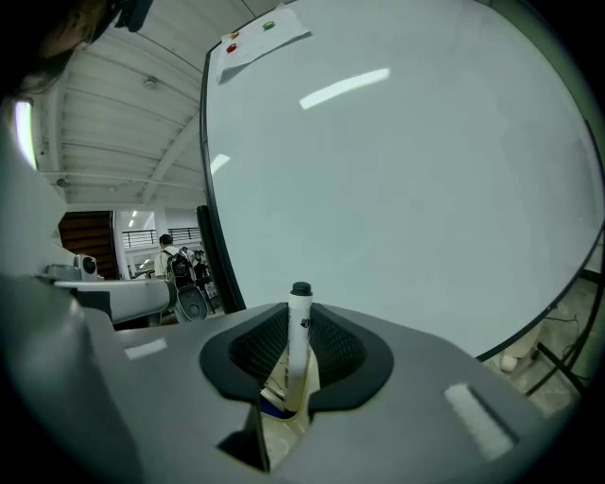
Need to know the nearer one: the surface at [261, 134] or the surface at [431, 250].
the surface at [431, 250]
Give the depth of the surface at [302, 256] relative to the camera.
14.4 cm
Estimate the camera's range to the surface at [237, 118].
15.5 cm
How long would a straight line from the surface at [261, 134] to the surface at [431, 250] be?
21.7 cm
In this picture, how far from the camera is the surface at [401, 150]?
10.0 cm
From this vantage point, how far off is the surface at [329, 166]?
12.5 cm
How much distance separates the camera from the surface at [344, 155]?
11.8 cm
